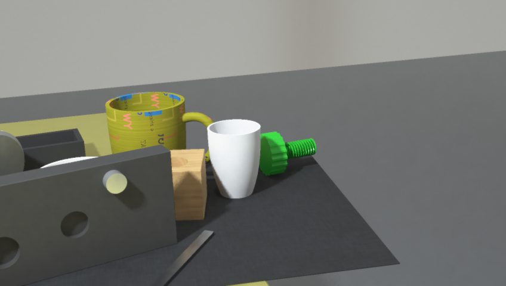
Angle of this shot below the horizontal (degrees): 19
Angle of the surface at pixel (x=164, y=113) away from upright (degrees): 0
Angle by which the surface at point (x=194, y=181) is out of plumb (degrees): 0
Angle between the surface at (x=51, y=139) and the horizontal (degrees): 90
